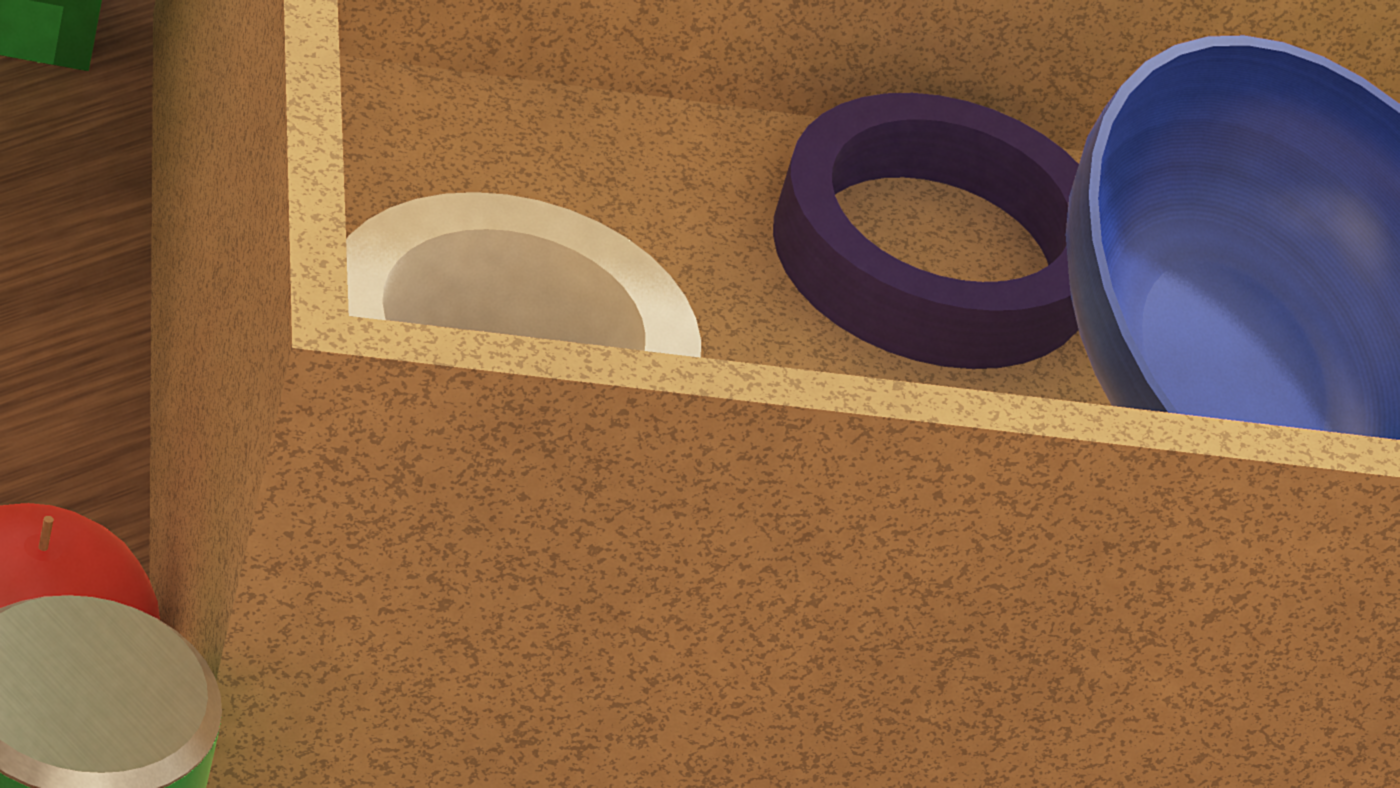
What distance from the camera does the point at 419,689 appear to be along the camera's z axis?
1.25 m

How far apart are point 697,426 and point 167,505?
248 millimetres

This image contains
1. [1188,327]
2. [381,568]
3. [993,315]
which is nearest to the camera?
[381,568]

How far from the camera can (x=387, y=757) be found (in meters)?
1.26

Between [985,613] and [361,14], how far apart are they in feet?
1.40

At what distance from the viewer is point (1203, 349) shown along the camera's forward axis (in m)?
1.40

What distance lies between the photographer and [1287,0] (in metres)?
1.62

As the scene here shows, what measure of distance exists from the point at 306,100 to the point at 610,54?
0.38 m

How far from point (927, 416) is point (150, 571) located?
30.3cm

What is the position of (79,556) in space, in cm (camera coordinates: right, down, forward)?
(-16.0, 4.2, 133.2)

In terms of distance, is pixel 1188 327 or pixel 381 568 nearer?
pixel 381 568

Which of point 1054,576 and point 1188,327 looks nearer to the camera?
point 1054,576

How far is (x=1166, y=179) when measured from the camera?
141.5 cm

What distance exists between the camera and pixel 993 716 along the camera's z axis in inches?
50.04

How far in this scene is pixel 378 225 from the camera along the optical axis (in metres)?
1.48

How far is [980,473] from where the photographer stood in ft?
3.99

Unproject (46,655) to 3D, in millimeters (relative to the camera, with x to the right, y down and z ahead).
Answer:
(-155, 62, 1221)
